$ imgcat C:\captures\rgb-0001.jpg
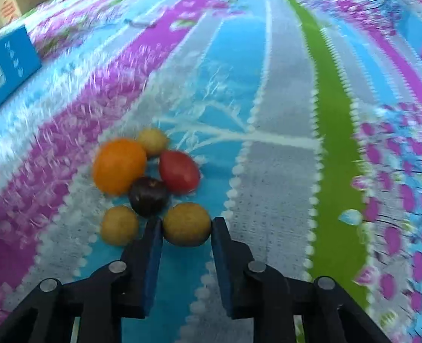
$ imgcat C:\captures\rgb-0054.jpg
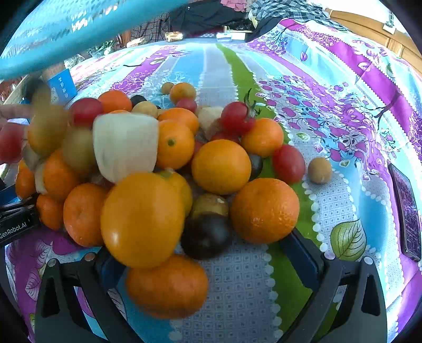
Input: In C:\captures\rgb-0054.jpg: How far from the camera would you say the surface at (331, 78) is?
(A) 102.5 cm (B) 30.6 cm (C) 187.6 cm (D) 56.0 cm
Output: B
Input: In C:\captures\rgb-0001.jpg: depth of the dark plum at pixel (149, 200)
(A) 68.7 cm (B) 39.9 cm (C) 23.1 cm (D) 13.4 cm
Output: D
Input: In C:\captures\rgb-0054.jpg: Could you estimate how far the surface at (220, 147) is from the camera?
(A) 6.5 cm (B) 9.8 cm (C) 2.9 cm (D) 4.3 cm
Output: B
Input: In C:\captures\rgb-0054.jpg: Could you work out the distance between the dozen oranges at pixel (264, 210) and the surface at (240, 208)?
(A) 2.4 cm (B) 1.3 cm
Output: B
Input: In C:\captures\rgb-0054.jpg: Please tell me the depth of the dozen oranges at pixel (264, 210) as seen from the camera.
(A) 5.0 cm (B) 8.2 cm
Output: B
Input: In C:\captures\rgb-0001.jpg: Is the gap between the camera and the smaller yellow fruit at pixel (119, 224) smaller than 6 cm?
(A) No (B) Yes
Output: A
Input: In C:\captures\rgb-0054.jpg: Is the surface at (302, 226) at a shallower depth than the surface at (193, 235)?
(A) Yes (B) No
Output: B
